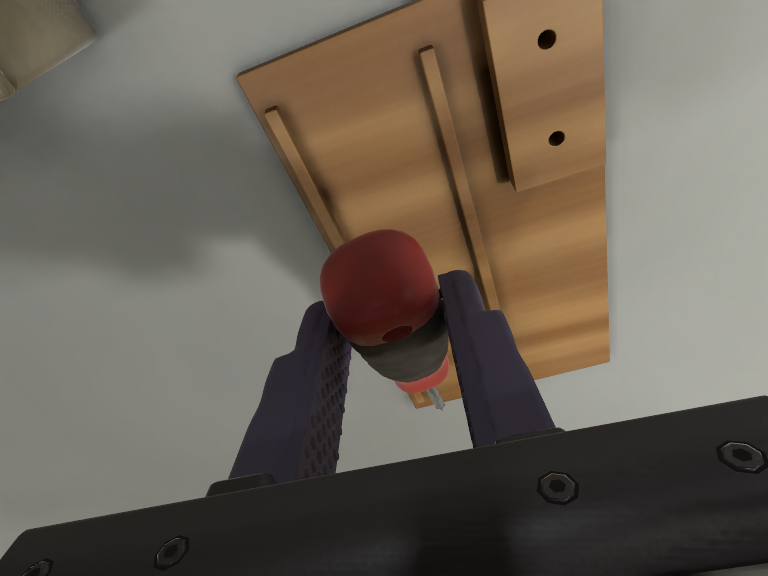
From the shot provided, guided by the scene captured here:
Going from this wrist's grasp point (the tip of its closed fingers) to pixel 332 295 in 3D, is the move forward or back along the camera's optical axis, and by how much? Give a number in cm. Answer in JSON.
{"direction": "back", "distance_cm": 2.9}

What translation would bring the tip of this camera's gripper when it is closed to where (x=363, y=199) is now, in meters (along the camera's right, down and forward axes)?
(-0.013, -0.050, 0.068)

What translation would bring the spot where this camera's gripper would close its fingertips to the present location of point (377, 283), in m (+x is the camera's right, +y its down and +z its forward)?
(-0.005, -0.009, -0.034)

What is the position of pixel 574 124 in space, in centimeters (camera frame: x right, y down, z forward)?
(7.8, -6.7, 18.9)

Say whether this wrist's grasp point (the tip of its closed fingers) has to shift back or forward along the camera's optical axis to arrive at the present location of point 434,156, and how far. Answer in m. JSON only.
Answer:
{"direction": "forward", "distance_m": 0.056}

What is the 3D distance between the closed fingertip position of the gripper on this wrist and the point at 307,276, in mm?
117

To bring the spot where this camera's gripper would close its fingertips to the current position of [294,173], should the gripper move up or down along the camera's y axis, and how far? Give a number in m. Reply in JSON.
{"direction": "up", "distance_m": 0.060}

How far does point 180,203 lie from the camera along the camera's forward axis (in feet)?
0.734

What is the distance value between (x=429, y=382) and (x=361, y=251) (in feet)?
0.293

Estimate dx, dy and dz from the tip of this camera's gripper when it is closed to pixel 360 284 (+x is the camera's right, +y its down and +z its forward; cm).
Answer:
(-0.9, -0.9, -3.3)

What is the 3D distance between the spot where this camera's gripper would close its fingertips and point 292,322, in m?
0.143

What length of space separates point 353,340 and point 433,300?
2.5cm

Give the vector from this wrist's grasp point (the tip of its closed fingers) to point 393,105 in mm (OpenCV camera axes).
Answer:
(1, -84, 39)

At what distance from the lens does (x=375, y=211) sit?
0.740 ft

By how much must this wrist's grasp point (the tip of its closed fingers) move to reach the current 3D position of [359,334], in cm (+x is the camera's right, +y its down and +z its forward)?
(-0.9, 0.4, -3.1)

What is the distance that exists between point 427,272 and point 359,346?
0.029 meters

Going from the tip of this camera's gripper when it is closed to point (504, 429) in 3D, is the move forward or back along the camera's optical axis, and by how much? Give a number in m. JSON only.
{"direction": "back", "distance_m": 0.072}

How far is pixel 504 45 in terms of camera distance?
0.168m

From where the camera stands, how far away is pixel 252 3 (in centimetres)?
17.0

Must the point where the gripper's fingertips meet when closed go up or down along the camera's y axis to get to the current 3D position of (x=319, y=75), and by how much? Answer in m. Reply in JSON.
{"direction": "up", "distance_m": 0.092}
